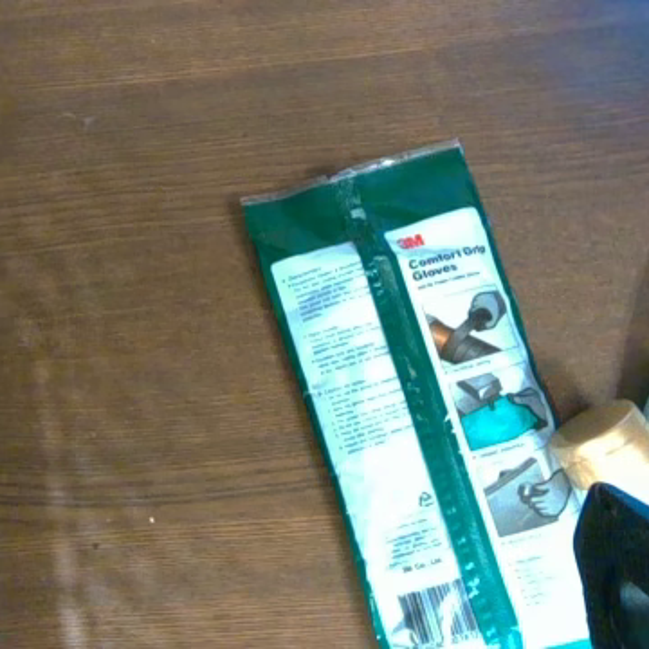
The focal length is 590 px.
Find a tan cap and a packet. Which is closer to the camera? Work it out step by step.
Tan cap: at (606, 444), depth ≈ 29.4 cm
Packet: at (431, 413), depth ≈ 32.9 cm
Depths: 29.4 < 32.9
Closer: tan cap
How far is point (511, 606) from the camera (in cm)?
31.2
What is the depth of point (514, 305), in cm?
34.5
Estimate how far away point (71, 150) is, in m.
0.38
